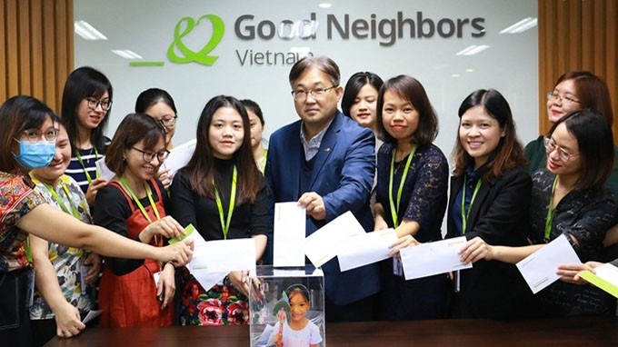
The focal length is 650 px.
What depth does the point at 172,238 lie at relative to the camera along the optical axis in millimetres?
2607

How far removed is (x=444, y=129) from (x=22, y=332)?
11.9 ft

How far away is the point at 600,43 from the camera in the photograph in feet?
16.2

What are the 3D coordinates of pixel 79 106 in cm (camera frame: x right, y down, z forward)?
(-114, -33, 324)

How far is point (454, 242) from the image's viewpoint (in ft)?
8.27

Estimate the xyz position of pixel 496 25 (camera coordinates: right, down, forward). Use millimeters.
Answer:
(1490, -1173, 5191)

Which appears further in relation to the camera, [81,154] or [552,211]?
[81,154]

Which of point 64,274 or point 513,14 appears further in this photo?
point 513,14

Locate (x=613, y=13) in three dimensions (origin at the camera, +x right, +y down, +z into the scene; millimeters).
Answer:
(2283, -1201, 4895)

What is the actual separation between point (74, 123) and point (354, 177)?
1.43 m

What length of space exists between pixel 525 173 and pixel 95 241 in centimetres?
173

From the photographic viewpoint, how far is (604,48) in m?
4.96

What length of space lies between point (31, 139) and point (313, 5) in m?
3.22

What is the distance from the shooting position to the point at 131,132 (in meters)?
2.89

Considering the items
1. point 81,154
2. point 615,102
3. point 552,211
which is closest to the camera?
point 552,211

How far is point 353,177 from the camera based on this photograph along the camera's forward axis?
2906mm

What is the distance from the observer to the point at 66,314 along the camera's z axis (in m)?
2.35

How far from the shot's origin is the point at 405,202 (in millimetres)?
2979

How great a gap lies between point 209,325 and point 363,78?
203 centimetres

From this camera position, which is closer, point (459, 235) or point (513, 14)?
point (459, 235)

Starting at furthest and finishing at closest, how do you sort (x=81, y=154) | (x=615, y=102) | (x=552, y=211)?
(x=615, y=102)
(x=81, y=154)
(x=552, y=211)

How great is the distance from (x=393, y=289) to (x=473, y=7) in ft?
9.83

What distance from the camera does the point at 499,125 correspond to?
2.81m
